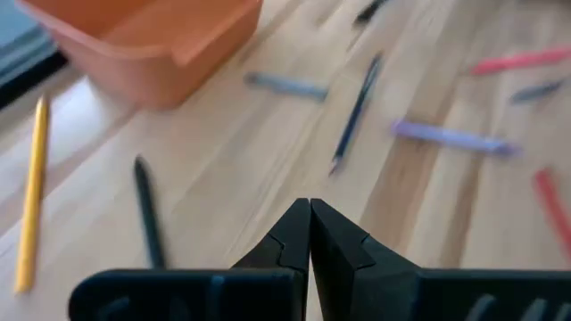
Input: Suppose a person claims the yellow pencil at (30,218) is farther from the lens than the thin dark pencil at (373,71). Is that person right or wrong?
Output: wrong
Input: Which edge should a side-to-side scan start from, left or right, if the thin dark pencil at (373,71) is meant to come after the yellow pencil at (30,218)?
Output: left
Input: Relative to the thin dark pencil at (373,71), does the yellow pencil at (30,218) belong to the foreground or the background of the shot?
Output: the foreground
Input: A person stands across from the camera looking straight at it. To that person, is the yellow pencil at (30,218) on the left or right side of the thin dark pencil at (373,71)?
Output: right
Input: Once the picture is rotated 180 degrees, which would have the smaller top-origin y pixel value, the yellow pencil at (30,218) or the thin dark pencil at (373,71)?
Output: the yellow pencil
